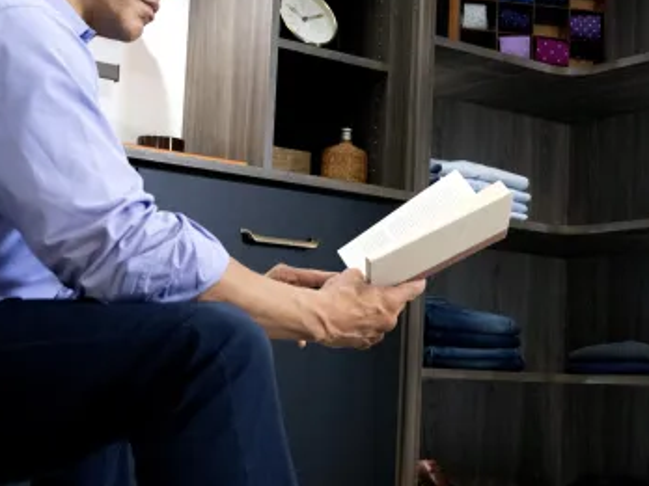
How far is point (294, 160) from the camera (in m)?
3.047
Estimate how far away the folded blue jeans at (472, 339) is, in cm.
319.7
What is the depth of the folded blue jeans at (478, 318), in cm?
319.9
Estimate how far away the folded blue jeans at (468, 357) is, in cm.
317.4
